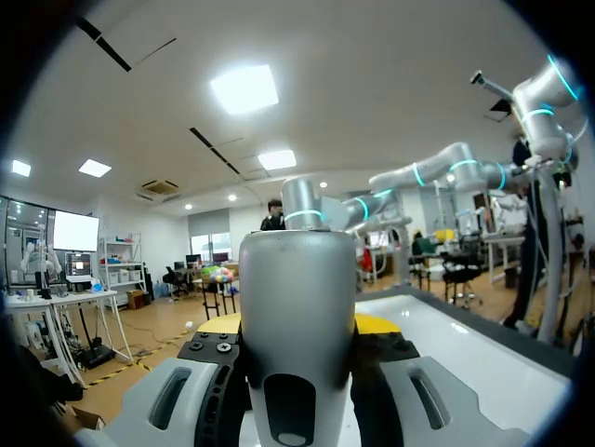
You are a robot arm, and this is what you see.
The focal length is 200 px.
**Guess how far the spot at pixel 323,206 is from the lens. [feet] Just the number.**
2

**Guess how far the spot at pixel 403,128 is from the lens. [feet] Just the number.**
8

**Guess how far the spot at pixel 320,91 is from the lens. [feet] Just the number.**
6

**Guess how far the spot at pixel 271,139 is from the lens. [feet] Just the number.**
9

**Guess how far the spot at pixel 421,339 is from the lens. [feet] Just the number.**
1

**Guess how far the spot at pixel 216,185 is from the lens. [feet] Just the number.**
13

